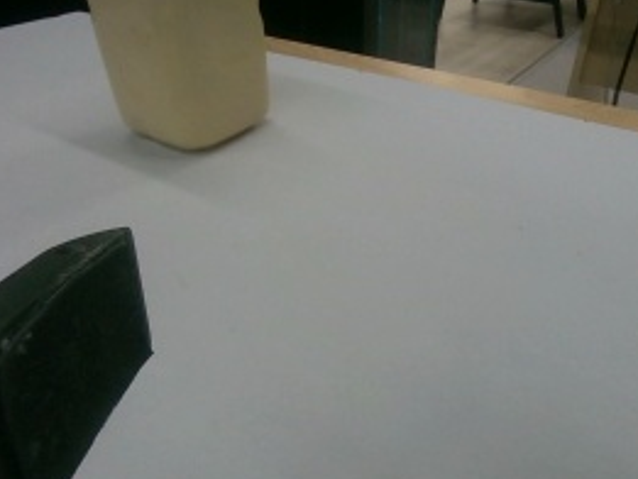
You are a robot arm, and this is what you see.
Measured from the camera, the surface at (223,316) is 9.2 inches away.
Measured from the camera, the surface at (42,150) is 14.7 inches away.
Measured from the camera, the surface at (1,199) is 12.7 inches away.
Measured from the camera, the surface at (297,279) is 9.9 inches away.
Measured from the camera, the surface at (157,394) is 7.9 inches away.
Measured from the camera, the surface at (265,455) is 7.0 inches away.
